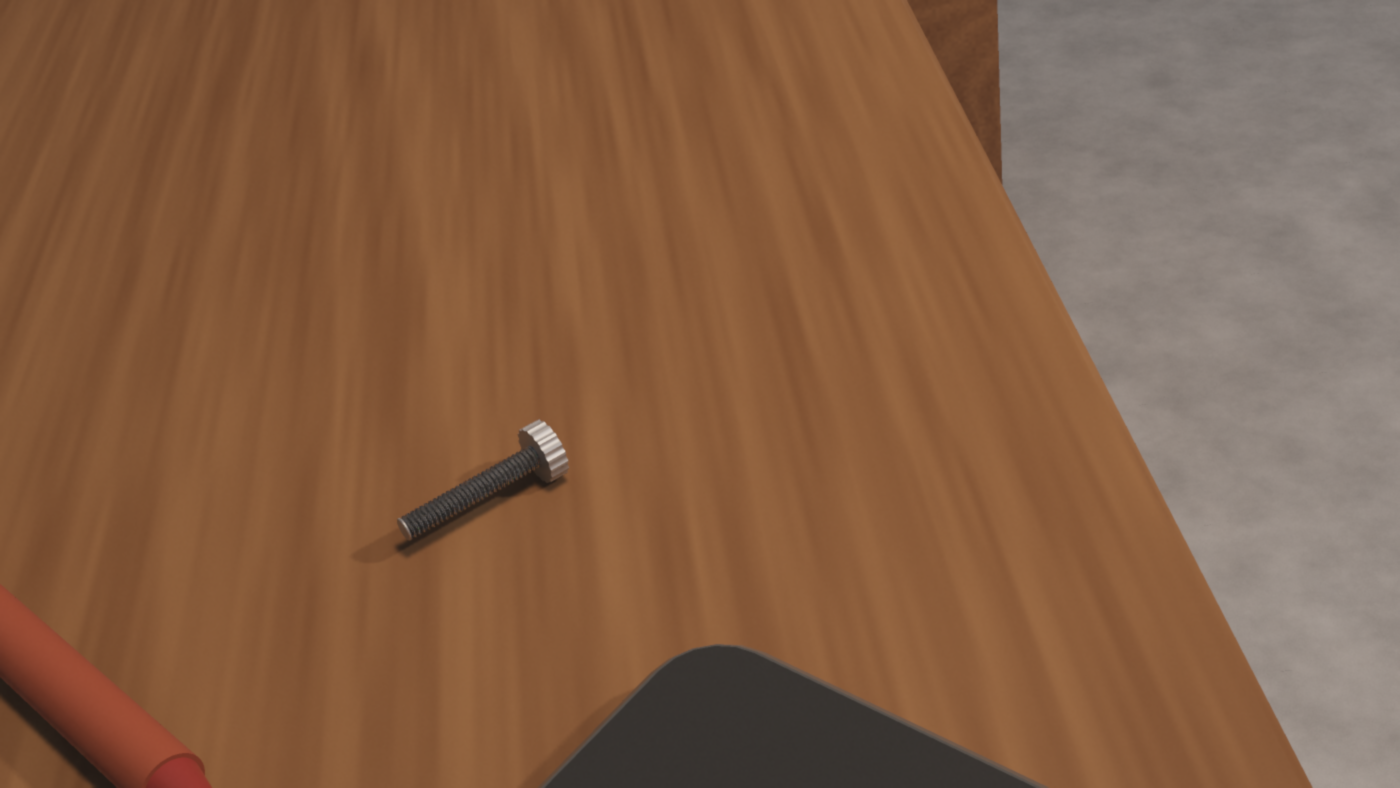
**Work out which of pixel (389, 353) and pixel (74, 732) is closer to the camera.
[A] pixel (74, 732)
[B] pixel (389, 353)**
A

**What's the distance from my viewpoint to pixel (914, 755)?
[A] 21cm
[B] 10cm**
A

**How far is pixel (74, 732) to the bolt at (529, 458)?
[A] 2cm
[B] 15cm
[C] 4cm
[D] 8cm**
D

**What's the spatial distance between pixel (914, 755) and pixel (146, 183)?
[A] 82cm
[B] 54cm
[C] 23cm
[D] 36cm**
C

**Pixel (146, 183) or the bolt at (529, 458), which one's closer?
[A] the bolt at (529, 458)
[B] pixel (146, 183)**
A

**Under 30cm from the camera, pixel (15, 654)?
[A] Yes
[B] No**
A

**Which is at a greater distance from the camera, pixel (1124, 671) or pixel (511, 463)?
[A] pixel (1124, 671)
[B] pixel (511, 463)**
B

